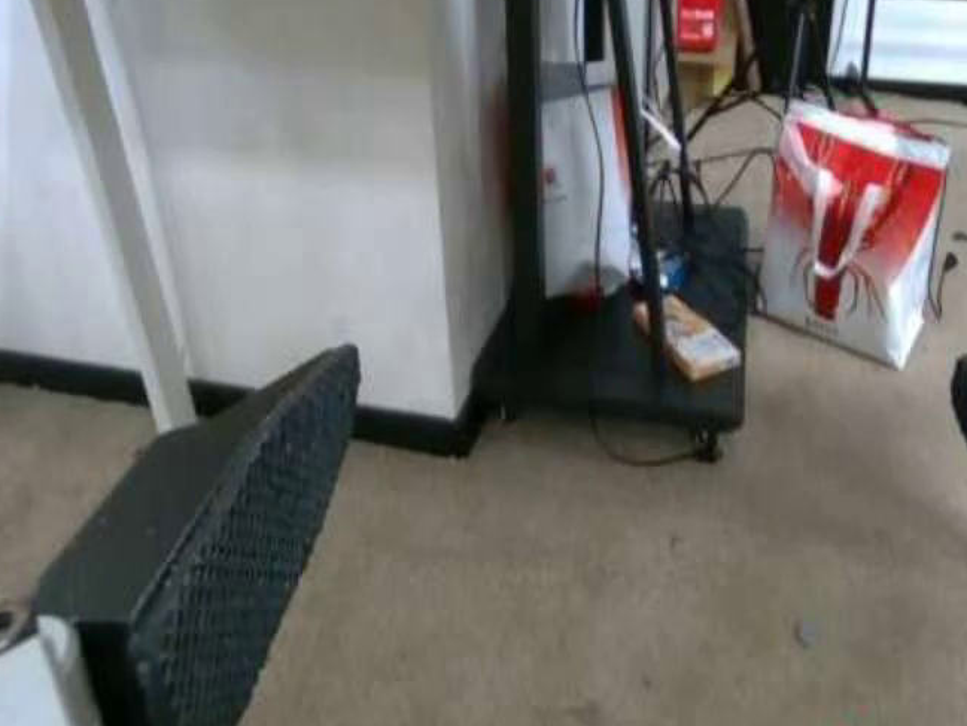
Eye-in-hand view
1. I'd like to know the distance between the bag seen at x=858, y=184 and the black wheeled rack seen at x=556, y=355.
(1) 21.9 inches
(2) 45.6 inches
1
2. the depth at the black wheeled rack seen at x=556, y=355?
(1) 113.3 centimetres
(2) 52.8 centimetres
1
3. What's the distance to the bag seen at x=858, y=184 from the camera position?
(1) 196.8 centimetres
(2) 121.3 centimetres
2
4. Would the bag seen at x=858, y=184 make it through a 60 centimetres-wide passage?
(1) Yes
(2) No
1
